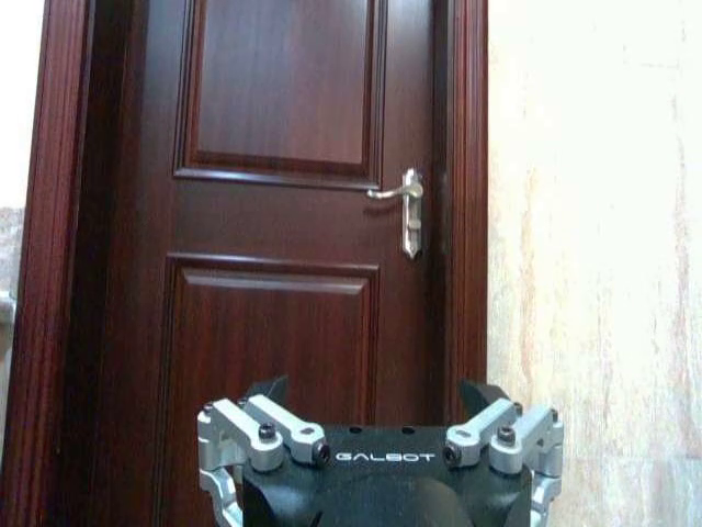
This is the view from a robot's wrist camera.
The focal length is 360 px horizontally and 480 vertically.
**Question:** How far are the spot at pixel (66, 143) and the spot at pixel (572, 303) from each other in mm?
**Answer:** 960 millimeters.

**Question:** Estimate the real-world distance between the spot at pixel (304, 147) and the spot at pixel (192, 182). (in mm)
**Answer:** 242 millimeters.

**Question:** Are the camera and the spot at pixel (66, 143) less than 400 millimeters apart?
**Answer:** No.

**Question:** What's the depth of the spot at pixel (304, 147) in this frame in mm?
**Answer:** 774 millimeters.

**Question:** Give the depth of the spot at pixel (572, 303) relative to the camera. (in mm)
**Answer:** 676 millimeters.

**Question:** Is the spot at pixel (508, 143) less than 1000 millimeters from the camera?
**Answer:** Yes.

